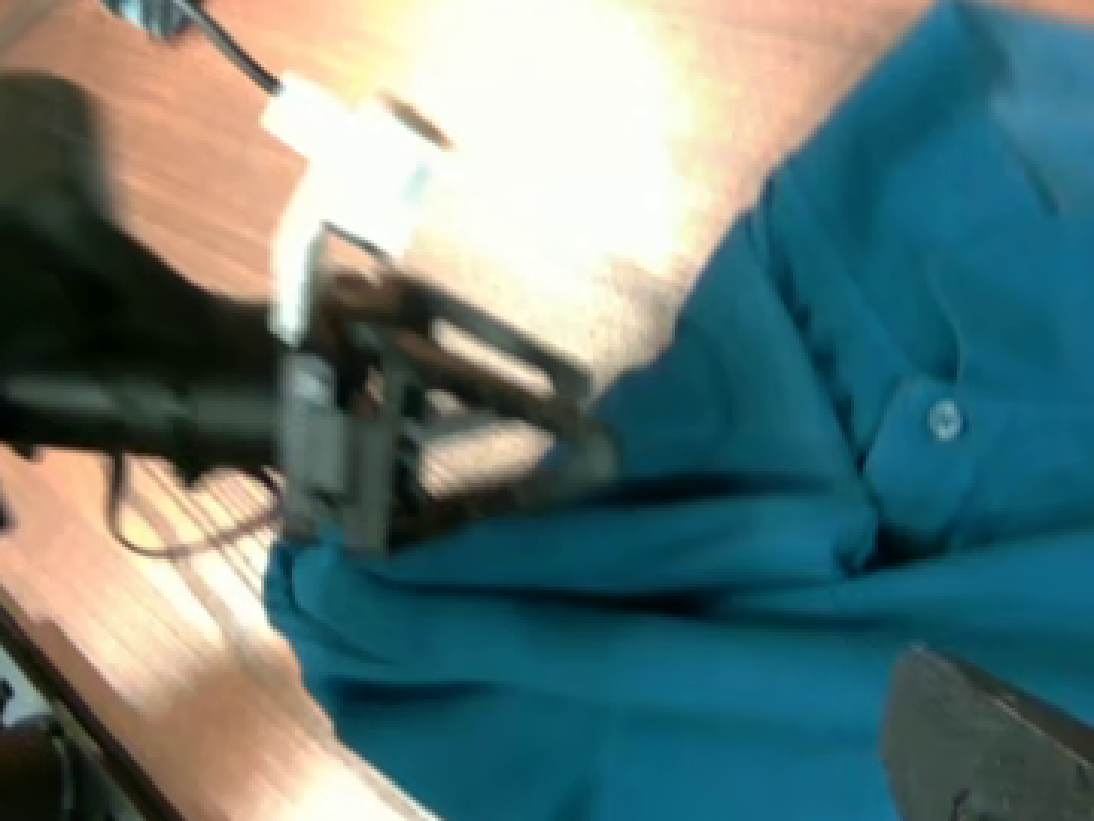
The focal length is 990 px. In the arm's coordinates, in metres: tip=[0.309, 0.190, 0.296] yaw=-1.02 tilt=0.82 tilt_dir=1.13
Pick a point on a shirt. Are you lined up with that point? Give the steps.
Shirt: at (1052, 545)
Where the gripper would land if lowered straight down: (847, 608)
Gap right in the image ≈ 0.059 m
Gap up in the image ≈ 0.020 m
Image right, in the arm's axes = (cos(yaw), sin(yaw)) = (cos(-1.02), sin(-1.02)) = (0.523, -0.852)
Image up, in the arm's axes = (-sin(yaw), cos(yaw)) = (0.852, 0.523)
Move = gap right × image right + gap up × image up = 0.059 × (0.523, -0.852) + 0.020 × (0.852, 0.523) = (0.048, -0.040) m
New position = tip + move = (0.309, 0.190) + (0.048, -0.040) = (0.357, 0.150) m
Length of the move = √(0.048² + (-0.040)²) = 0.062 m
Lined up (within 0.02 m)? 0.062 ≥ 0.02, so no
